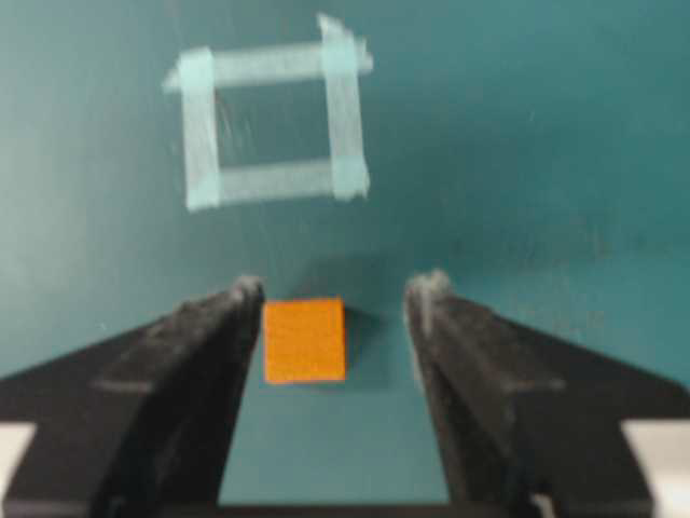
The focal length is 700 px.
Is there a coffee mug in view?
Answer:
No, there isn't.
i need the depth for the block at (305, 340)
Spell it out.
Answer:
Twenty-one centimetres
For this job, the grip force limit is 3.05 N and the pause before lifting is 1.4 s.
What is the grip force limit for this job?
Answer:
The grip force limit is 3.05 N.
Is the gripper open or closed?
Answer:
It is open.
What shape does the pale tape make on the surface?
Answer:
The tape makes a roughly square outline.
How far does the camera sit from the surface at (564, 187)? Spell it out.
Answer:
Twenty-five centimetres
